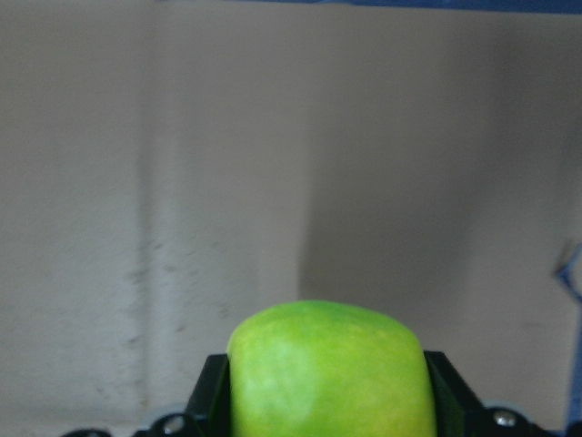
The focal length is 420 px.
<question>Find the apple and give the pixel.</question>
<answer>327,372</answer>
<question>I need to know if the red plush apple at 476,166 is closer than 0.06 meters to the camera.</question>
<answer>red plush apple not found</answer>
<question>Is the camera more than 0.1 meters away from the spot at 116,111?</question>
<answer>yes</answer>
